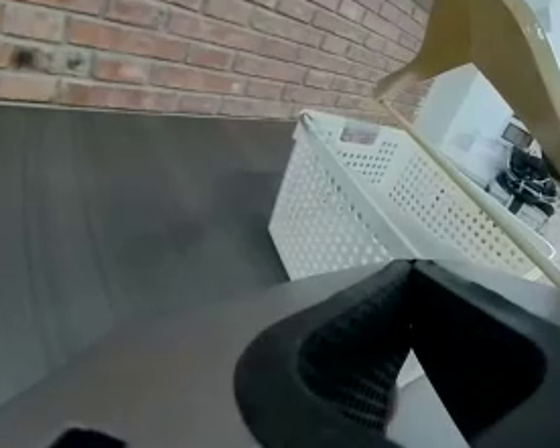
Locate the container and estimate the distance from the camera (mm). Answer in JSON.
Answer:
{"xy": [347, 203], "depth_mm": 338}

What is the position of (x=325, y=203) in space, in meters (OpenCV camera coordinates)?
(0.054, -0.023, 0.381)

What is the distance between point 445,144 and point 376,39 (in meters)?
0.76

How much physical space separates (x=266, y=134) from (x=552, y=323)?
808 millimetres

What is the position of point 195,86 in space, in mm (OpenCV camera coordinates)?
(-212, -302, 701)

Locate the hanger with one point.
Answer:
[508,41]

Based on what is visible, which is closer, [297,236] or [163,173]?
[297,236]

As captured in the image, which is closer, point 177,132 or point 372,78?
point 177,132

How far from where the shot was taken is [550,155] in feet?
0.30

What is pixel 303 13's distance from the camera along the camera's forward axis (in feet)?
2.23

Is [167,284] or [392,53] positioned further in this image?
[392,53]

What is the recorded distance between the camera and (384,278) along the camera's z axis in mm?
102

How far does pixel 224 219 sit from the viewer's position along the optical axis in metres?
0.54

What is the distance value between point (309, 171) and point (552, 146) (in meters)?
0.33

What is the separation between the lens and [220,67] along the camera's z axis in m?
0.70

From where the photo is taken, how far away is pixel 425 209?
1.694ft

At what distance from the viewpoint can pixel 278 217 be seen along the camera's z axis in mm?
504

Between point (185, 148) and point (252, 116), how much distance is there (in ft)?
0.92

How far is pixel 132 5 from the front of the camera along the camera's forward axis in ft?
1.65
